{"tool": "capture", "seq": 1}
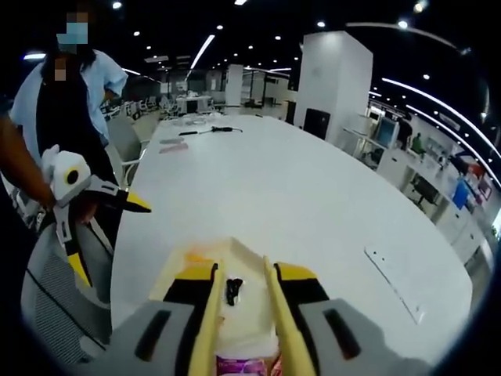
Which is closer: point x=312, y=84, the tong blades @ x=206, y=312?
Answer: the tong blades @ x=206, y=312
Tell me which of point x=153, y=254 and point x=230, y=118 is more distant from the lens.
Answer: point x=230, y=118
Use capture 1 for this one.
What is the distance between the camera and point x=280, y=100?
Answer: about 592.3 centimeters
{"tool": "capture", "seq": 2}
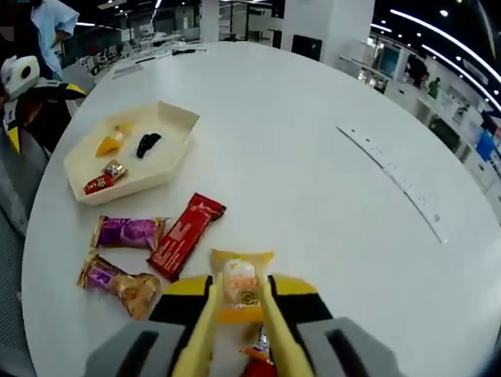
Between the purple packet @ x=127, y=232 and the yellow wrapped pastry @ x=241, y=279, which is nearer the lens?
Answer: the yellow wrapped pastry
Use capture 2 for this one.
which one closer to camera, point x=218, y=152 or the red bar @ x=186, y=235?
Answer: the red bar @ x=186, y=235
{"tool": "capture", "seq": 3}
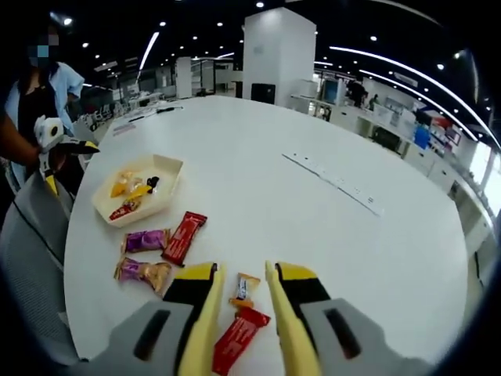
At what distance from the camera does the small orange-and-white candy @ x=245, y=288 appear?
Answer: about 16.0 centimeters
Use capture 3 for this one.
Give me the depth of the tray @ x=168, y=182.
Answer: about 31.2 centimeters
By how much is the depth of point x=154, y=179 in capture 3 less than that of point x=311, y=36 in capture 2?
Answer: 172.7 centimeters
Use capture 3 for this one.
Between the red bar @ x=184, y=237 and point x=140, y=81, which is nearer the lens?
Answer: the red bar @ x=184, y=237
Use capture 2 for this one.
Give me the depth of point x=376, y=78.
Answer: about 238.3 centimeters
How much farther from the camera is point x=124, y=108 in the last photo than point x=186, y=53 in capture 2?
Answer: 312.7 centimeters
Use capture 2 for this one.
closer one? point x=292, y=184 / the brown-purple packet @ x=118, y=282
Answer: the brown-purple packet @ x=118, y=282
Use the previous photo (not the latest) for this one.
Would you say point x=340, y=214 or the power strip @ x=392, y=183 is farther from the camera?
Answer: the power strip @ x=392, y=183
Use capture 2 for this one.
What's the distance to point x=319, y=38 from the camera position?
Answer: about 195.2 centimeters
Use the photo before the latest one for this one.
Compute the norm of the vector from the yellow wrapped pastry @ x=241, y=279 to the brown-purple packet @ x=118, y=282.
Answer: about 9.7 centimeters
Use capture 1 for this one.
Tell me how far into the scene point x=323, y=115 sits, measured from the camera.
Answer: about 225.1 centimeters
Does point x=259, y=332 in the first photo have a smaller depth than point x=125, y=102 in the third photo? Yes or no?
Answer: yes
